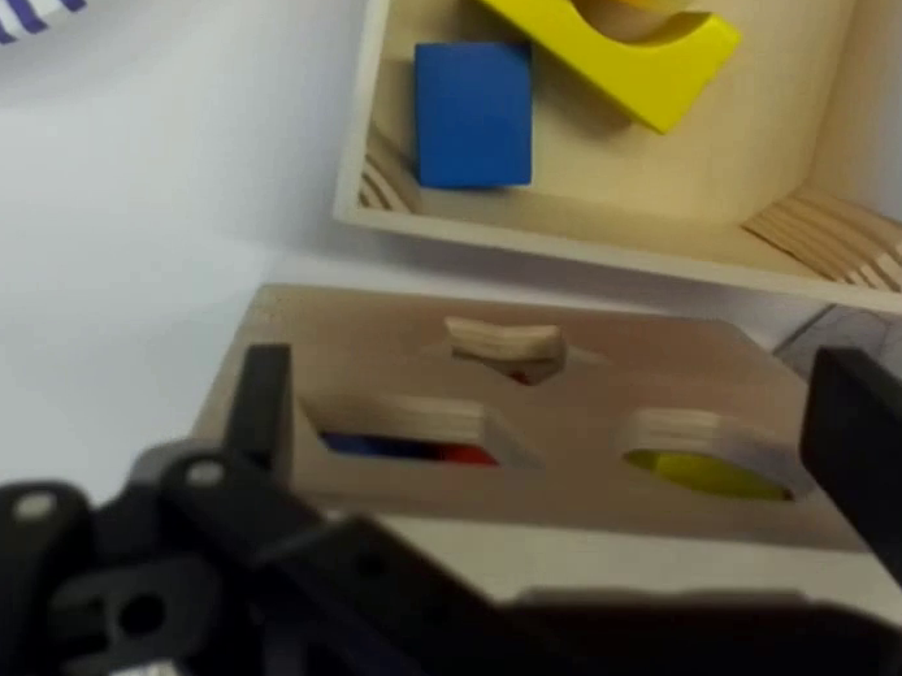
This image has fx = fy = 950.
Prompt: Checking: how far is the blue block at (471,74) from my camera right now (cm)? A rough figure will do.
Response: The distance between the lens and the blue block at (471,74) is 24 centimeters.

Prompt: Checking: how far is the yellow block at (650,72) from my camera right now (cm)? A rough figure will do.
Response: The distance between the lens and the yellow block at (650,72) is 23 centimeters.

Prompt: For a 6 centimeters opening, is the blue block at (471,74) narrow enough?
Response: Yes

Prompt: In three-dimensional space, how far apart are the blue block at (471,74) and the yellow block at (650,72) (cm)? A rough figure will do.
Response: Straight-line distance, the blue block at (471,74) to the yellow block at (650,72): 4 centimeters.

